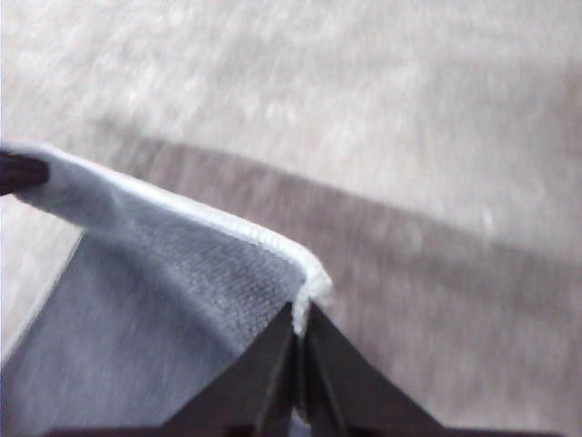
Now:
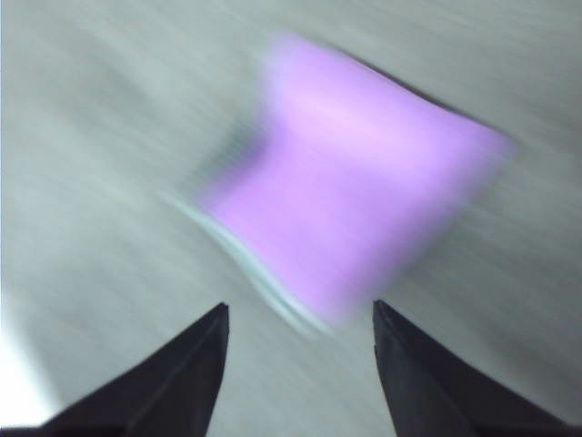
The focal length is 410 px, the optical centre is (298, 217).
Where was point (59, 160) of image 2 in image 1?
out of view
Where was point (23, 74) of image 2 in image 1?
out of view
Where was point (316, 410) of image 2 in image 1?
out of view
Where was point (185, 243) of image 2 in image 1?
out of view
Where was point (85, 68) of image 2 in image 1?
out of view
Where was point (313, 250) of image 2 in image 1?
out of view
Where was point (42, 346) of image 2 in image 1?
out of view
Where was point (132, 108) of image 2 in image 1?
out of view
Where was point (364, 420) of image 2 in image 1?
out of view
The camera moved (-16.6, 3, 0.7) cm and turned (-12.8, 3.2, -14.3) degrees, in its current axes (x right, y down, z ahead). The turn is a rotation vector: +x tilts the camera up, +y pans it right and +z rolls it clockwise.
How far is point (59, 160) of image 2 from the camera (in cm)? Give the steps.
Same point in image 1: out of view, so can't triangulate
Depth ≈ 30.6 cm
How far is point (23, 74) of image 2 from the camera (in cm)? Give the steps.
Same point in image 1: out of view, so can't triangulate
Depth ≈ 34.4 cm
